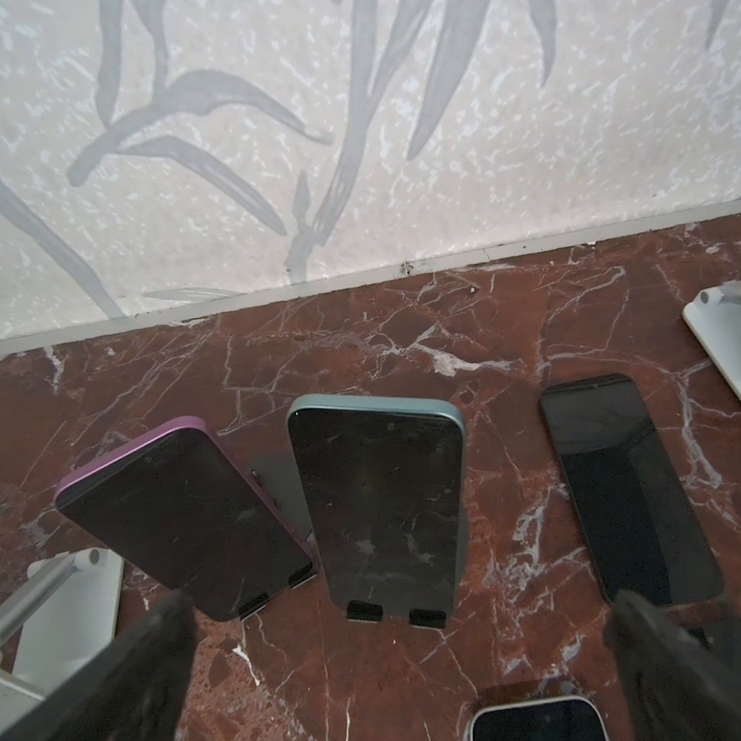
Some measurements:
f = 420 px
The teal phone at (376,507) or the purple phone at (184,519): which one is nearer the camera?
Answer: The teal phone
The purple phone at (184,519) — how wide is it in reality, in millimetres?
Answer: 75 millimetres
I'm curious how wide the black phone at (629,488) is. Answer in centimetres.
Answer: 7.3 centimetres
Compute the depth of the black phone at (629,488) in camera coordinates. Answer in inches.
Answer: 11.1 inches
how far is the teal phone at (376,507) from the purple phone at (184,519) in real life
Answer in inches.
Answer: 4.1 inches
